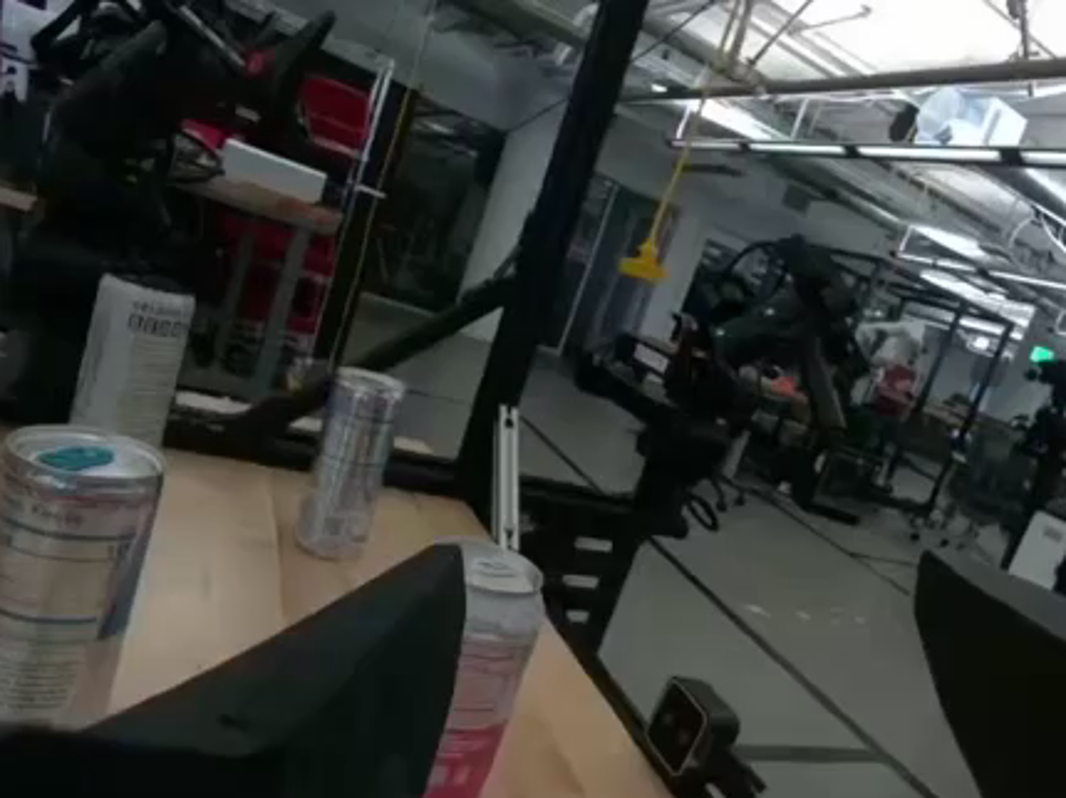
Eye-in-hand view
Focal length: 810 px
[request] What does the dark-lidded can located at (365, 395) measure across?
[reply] roughly 1.9 inches
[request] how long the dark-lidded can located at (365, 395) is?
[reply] roughly 5.5 inches
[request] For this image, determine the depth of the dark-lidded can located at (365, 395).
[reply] roughly 22.9 inches
